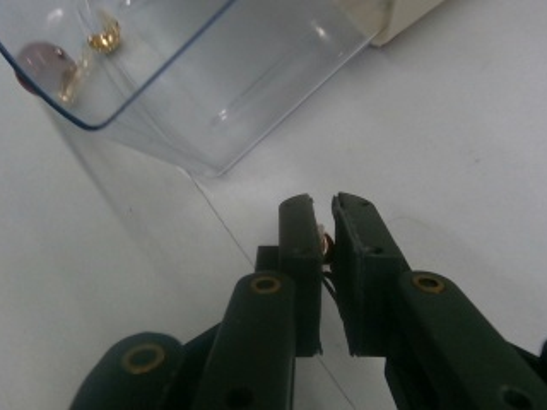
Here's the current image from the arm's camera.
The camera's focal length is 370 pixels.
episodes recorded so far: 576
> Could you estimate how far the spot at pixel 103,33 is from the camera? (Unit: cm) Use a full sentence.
From the viewpoint of this photo, the spot at pixel 103,33 is 16.3 centimetres away.
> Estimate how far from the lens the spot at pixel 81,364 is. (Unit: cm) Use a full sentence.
The spot at pixel 81,364 lies at roughly 12.7 centimetres from the camera.
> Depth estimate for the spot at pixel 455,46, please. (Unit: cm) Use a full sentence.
From where the picture was taken, the spot at pixel 455,46 is about 14.3 centimetres away.
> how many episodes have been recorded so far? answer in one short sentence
576 episodes have been recorded so far.
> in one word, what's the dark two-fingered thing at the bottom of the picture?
gripper
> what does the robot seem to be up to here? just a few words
sorting small jewelry pieces
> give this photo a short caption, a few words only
dark gripper beside a clear plastic container
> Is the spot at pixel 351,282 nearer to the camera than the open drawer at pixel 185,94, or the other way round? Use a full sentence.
Of the open drawer at pixel 185,94 and the spot at pixel 351,282, the shallower in depth is the spot at pixel 351,282.
